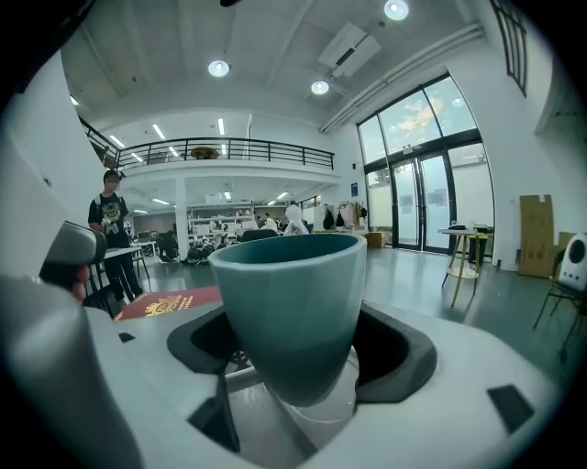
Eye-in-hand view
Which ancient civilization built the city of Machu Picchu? The Inca.
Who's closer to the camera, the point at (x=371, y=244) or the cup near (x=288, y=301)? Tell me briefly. It looks like the cup near (x=288, y=301) is nearer.
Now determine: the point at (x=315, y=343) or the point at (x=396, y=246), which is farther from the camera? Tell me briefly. That would be the point at (x=396, y=246).
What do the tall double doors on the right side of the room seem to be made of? They seem to be made of glass panes set in dark frames.
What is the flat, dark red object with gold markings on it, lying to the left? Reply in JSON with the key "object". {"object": "booklet or folder"}
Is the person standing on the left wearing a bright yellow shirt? No, a dark one.
